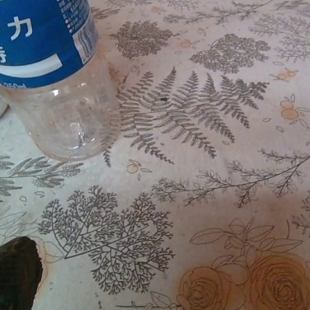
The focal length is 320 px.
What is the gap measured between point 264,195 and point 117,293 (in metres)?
0.103

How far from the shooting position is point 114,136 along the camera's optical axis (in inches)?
9.28

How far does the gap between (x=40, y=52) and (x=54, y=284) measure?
0.121m

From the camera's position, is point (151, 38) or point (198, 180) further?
point (151, 38)

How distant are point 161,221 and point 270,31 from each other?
0.726 feet

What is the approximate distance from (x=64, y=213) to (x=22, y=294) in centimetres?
11.4

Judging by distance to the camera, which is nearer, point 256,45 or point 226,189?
point 226,189

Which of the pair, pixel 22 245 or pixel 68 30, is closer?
pixel 22 245

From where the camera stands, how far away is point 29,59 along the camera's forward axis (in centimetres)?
15.9

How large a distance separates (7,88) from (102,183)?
80 millimetres

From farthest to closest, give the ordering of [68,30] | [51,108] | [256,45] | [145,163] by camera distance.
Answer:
[256,45] > [145,163] > [51,108] > [68,30]

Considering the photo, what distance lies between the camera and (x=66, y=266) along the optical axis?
0.606ft

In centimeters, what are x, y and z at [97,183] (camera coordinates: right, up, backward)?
(-3.7, -1.8, -21.5)

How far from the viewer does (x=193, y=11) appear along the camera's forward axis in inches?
13.09

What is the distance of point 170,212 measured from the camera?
0.647 ft

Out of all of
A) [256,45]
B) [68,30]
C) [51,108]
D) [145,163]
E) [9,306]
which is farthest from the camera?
[256,45]

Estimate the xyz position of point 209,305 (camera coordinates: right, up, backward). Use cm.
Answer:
(2.8, -7.7, -16.4)

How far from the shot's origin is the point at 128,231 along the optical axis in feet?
0.634

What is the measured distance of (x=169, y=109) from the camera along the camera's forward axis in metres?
0.250

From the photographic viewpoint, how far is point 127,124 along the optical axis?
245mm

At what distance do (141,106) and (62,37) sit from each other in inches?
4.07

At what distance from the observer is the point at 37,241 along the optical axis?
195 mm

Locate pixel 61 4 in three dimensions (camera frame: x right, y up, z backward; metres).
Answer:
(-0.043, 0.070, -0.151)
